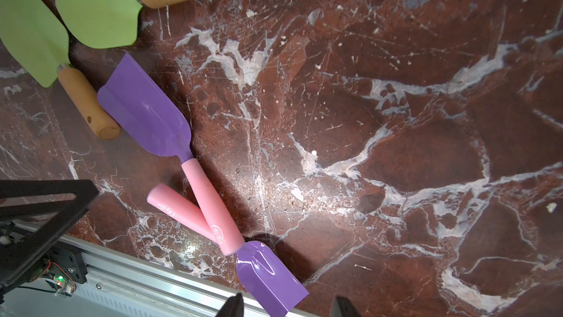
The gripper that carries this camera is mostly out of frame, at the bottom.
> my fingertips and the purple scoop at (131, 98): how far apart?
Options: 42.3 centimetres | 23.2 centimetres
23.2 centimetres
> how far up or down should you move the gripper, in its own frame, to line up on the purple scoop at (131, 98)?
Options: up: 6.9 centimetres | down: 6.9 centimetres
up: 6.9 centimetres
